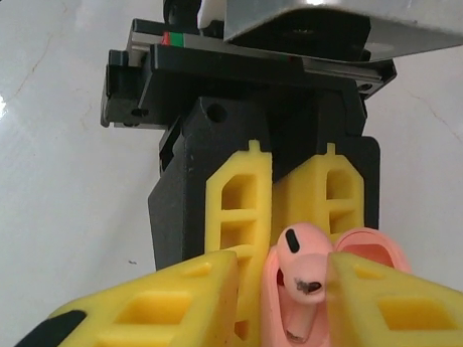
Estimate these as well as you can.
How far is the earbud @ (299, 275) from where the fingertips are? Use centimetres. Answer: 0.6
